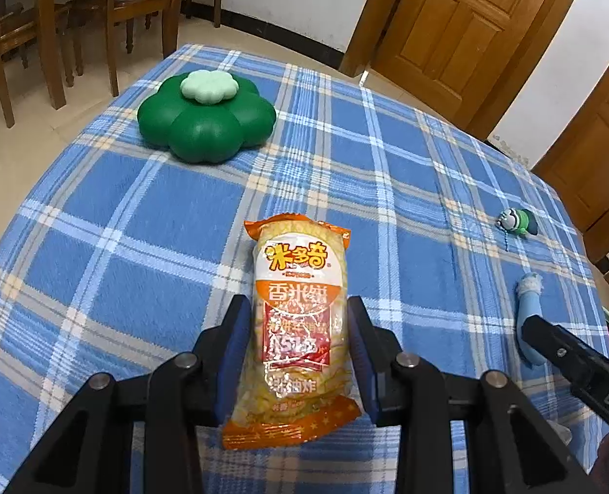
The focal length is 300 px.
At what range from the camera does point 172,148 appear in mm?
163

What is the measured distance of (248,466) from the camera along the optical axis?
9.8 cm

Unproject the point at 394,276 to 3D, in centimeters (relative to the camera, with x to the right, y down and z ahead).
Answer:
(5.3, 1.8, 16.9)

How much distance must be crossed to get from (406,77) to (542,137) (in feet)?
3.187

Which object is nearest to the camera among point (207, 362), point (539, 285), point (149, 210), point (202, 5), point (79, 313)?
point (207, 362)

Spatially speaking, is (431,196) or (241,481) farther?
(431,196)

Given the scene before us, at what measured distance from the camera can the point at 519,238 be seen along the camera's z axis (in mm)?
235

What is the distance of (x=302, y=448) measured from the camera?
107mm

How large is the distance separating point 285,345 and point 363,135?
0.199 meters

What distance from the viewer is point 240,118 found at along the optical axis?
0.175m

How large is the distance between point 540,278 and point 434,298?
0.108m

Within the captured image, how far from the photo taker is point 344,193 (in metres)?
0.196

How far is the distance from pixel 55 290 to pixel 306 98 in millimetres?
250

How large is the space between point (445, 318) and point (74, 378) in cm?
19.6

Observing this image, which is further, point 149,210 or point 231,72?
point 231,72

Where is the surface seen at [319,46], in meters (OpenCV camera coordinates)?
(0.095, -1.240, 1.564)

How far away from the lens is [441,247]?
0.194 metres

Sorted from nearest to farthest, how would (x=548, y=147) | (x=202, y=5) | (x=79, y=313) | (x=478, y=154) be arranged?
1. (x=79, y=313)
2. (x=478, y=154)
3. (x=548, y=147)
4. (x=202, y=5)

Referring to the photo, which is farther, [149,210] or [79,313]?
[149,210]

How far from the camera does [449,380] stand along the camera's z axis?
2.92 inches

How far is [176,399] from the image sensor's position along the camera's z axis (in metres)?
0.062

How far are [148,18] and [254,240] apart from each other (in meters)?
2.291

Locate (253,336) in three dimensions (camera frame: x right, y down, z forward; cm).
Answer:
(-1.9, 3.4, 11.0)
